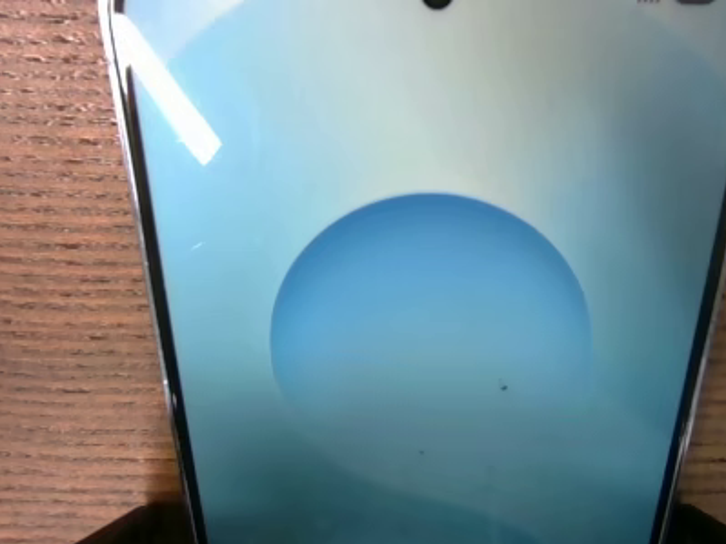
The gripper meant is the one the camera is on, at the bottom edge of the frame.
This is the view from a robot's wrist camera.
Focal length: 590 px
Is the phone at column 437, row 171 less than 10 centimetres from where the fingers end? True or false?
True.
